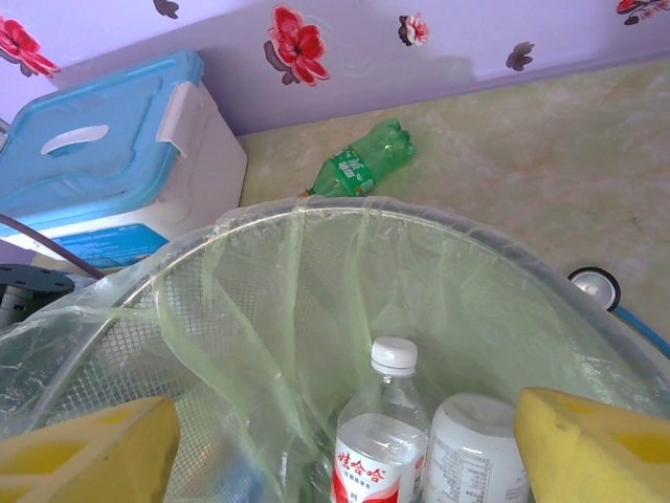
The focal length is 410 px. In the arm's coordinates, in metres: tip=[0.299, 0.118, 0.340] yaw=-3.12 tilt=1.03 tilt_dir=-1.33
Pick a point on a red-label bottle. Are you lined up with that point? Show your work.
Red-label bottle: at (382, 440)
Spot straight below the gripper: (457, 469)
Offset right in the image ~ -0.046 m
Offset up in the image ~ 0.019 m
Image right, in the arm's axes = (cos(yaw), sin(yaw)) = (cos(-3.12), sin(-3.12)) = (-1.000, -0.022)
Image up, in the arm's axes = (-sin(yaw), cos(yaw)) = (0.022, -1.000)
Move = offset right * image right + offset up * image up = -0.046 * (-1.000, -0.022) + 0.019 * (0.022, -1.000) = (0.046, -0.018) m
Goal = tip + move = (0.299, 0.118) + (0.046, -0.018) = (0.345, 0.100) m
Length of the move = sqrt(0.046**2 + (-0.018)**2) = 0.049 m
Lined up (within 0.02 m)? 0.049 >= 0.02, so no
